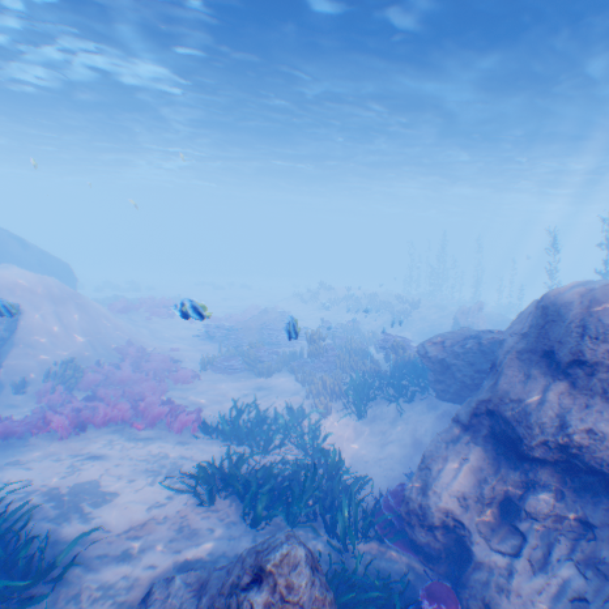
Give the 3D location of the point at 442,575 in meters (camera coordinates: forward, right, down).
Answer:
(7.47, 2.65, 5.21)

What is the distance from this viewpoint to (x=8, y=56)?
64.4ft

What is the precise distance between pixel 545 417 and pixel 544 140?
931 inches

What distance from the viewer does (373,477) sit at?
10953 millimetres

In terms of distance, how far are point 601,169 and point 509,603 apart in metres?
34.5

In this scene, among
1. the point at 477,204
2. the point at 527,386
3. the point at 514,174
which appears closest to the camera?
the point at 527,386

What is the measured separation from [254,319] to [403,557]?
18.1 m

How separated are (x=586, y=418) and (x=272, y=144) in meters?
29.2

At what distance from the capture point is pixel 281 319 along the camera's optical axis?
2675 centimetres

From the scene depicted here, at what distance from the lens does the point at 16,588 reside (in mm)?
6079

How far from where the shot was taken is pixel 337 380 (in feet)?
50.4

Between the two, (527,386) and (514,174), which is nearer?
(527,386)

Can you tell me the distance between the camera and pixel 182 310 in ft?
24.4

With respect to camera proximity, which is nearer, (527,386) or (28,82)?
(527,386)

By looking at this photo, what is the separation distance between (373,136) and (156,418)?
2159cm

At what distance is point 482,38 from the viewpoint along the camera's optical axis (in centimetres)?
1373

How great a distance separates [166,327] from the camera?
25635mm

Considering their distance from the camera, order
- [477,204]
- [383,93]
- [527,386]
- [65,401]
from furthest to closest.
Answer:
1. [477,204]
2. [383,93]
3. [65,401]
4. [527,386]

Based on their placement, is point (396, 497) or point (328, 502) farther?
point (328, 502)

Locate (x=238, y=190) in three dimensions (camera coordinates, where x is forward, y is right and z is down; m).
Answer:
(60.30, -8.73, -15.59)

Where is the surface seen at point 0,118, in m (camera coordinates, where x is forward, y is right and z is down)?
(30.50, -19.53, -11.98)

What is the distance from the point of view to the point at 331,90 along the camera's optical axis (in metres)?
19.7

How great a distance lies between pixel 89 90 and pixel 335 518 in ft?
78.5
